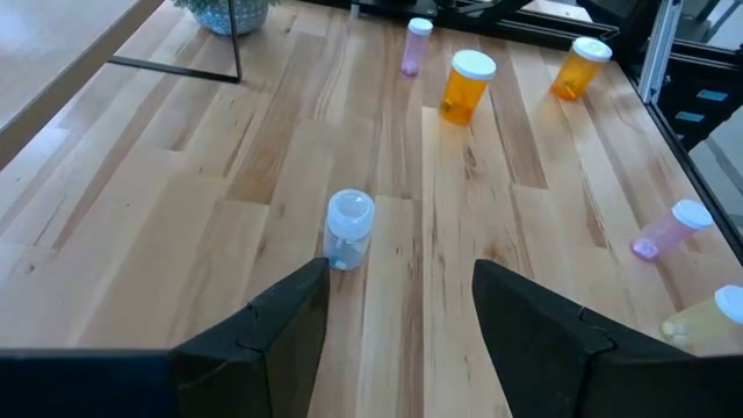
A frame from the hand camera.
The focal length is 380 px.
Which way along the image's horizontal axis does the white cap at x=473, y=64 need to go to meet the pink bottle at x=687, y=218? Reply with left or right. right
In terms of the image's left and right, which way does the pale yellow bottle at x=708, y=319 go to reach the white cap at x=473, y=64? left
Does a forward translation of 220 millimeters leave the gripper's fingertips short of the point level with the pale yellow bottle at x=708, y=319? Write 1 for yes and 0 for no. 0
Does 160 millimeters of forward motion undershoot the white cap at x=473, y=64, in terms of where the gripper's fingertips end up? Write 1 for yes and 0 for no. 1
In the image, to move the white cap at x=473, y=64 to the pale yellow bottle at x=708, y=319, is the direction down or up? down
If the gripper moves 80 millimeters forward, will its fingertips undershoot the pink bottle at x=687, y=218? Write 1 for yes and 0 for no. 1
